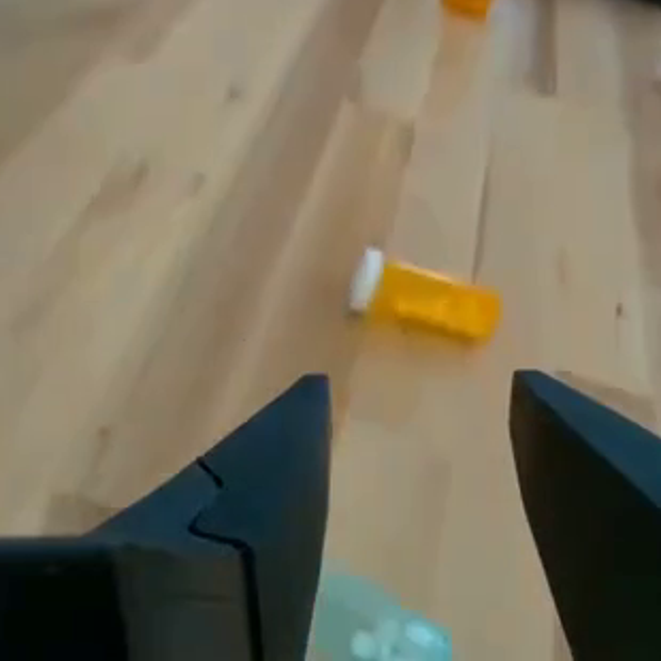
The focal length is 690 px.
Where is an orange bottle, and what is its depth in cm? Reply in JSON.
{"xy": [408, 295], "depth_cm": 29.2}
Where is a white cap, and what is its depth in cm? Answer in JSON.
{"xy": [372, 265], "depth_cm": 29.2}
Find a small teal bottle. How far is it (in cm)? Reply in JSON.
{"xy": [365, 630], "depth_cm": 21.1}
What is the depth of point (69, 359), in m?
0.250
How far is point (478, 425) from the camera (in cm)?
27.6
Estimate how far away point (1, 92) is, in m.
0.333
